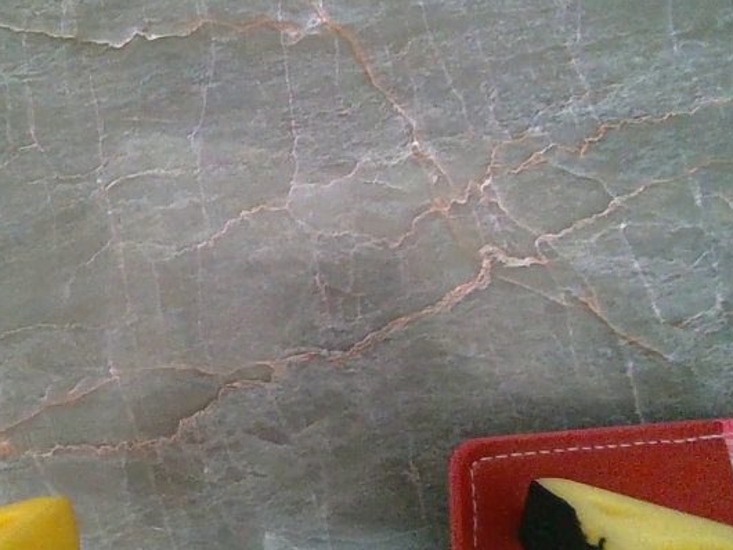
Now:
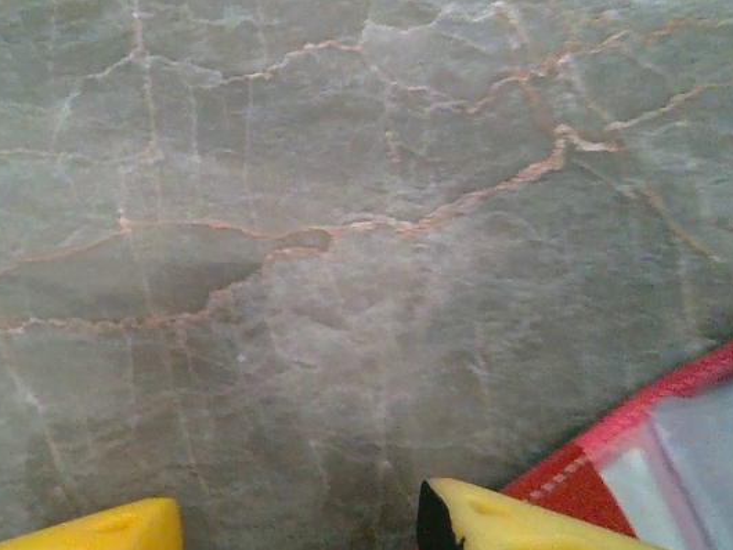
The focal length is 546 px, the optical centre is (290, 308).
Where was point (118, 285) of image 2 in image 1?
[112, 418]
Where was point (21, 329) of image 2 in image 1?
[50, 453]
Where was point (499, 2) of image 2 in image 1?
[416, 141]
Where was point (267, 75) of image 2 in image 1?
[211, 243]
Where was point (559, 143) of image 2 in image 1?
[485, 263]
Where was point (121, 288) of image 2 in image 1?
[114, 420]
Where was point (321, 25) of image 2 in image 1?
[253, 194]
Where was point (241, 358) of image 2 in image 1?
[206, 470]
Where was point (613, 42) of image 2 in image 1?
[538, 157]
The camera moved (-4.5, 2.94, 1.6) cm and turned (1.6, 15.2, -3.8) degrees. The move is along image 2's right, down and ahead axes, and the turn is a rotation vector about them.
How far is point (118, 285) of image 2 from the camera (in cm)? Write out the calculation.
Match in image 1: (112, 418)
Lens distortion: small
Corrected for the turn = (112, 418) rotated by (-1.6, -15.2, 3.8) degrees = (-79, 431)
Shift in x = -79 - 118 = -197 px
Pixels from centre = -79 - 290 = -369 px
Depth = (focal length * move right - pixels from centre * move ahead) / shift = (546 * (-4.5) - (-369) * 1.6) / (-197) = (-2457 - (-590.4)) / (-197) = -1866.6 / (-197) = 9.5 cm
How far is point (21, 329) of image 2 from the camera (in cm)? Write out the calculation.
Match in image 1: (50, 453)
Lens distortion: small
Corrected for the turn = (50, 453) rotated by (-1.6, -15.2, 3.8) degrees = (-167, 473)
Shift in x = -167 - 21 = -188 px
Pixels from centre = -167 - 290 = -457 px
Depth = (focal length * move right - pixels from centre * move ahead) / shift = (546 * (-4.5) - (-457) * 1.6) / (-188) = (-2457 - (-731.2)) / (-188) = -1725.8 / (-188) = 9.2 cm
